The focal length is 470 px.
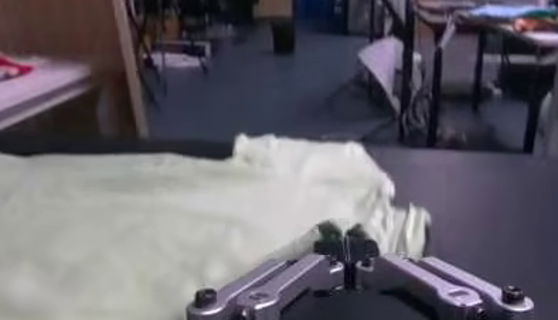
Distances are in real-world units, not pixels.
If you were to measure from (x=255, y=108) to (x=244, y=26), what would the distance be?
4094 millimetres

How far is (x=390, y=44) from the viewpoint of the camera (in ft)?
11.120

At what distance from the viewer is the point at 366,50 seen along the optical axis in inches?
126.24

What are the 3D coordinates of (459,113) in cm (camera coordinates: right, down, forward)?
(126.1, -32.1, 313.7)

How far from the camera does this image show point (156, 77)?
4.334 metres

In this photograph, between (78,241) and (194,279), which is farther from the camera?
(78,241)

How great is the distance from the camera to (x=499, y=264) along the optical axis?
1.273 ft

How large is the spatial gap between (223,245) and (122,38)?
836 mm

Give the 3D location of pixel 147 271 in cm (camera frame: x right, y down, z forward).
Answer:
(-10.3, 8.8, 38.8)

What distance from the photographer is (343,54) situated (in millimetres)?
5086

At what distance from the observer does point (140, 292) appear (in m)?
0.366

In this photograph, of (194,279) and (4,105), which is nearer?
(194,279)

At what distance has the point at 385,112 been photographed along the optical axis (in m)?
3.241

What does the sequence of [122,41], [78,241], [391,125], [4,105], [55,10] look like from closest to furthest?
1. [78,241]
2. [4,105]
3. [122,41]
4. [55,10]
5. [391,125]

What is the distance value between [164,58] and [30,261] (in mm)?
4199

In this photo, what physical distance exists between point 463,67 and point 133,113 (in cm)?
360.6

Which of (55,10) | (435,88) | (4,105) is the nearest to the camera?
(4,105)

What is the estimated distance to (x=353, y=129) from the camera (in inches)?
115.67

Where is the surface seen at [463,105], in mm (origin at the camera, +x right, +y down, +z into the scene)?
(1361, -401, 3301)

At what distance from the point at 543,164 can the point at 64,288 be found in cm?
53.1

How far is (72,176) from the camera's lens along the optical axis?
0.565 metres

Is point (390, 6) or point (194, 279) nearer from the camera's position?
point (194, 279)

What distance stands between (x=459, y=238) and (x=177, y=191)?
0.292m
